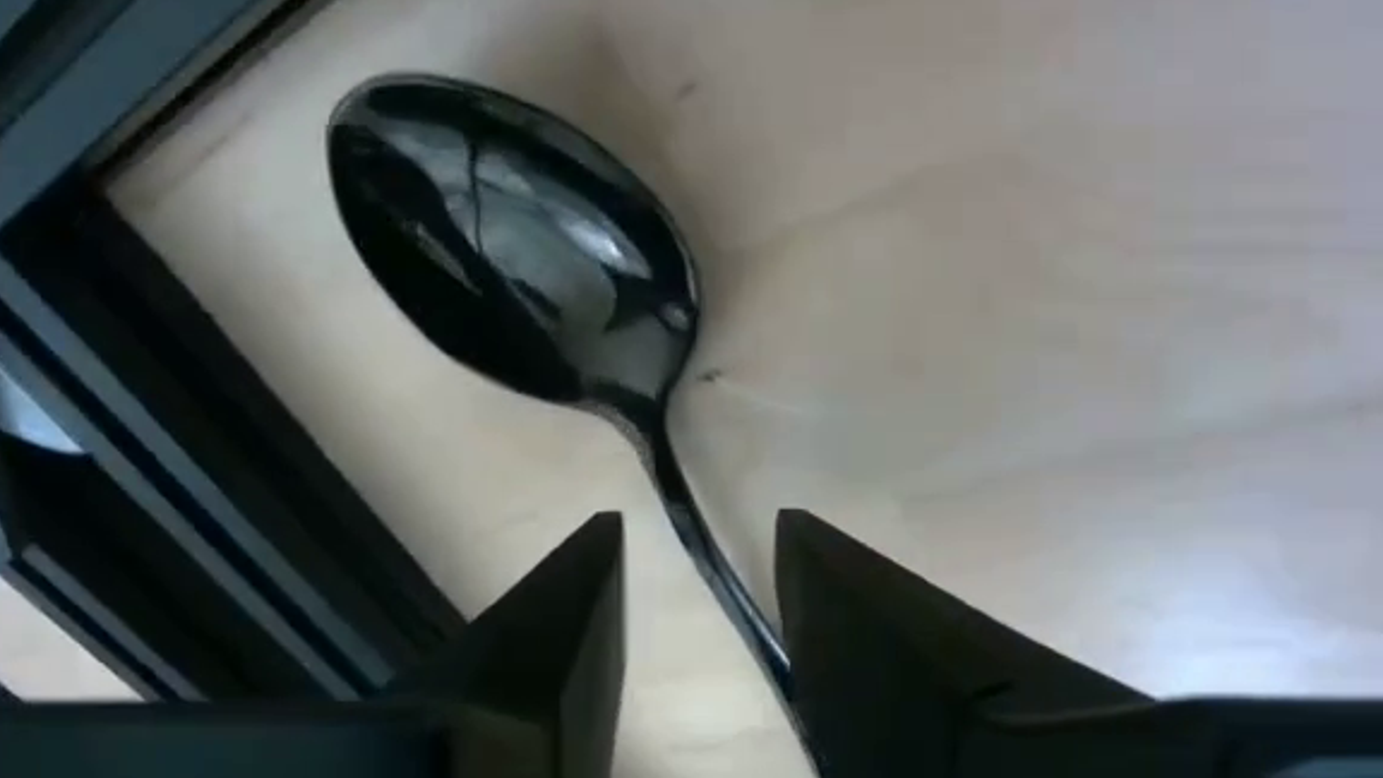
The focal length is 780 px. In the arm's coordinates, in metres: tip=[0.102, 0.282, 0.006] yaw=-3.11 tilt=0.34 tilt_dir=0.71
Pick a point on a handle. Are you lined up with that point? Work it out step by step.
Handle: pixel (695, 536)
Where the gripper would land: (715, 481)
Error right in the image ≈ -0.002 m
Error up in the image ≈ -0.009 m
Image right, in the arm's axes = (cos(yaw), sin(yaw)) = (cos(-3.11), sin(-3.11)) = (-1.000, -0.032)
Image up, in the arm's axes = (-sin(yaw), cos(yaw)) = (0.032, -1.000)
Move = error right × image right + error up × image up = -0.002 × (-1.000, -0.032) + (-0.009) × (0.032, -1.000) = (0.002, 0.009) m
New position = tip + move = (0.102, 0.282) + (0.002, 0.009) = (0.104, 0.291) m
Length of the move = √(0.002² + 0.009²) = 0.009 m
Lined up (within 0.02 m)? 0.009 < 0.02, so yes
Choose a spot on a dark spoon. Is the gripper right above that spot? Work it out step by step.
Dark spoon: pixel (510, 236)
Where the gripper would land: (715, 481)
Error right in the image ≈ -0.025 m
Error up in the image ≈ 0.043 m
Image right, in the arm's axes = (cos(yaw), sin(yaw)) = (cos(-3.11), sin(-3.11)) = (-1.000, -0.032)
Image up, in the arm's axes = (-sin(yaw), cos(yaw)) = (0.032, -1.000)
Move = error right × image right + error up × image up = -0.025 × (-1.000, -0.032) + 0.043 × (0.032, -1.000) = (0.026, -0.042) m
New position = tip + move = (0.102, 0.282) + (0.026, -0.042) = (0.128, 0.240) m
Length of the move = √(0.026² + (-0.042)²) = 0.049 m
Lined up (within 0.02 m)? 0.049 ≥ 0.02, so no
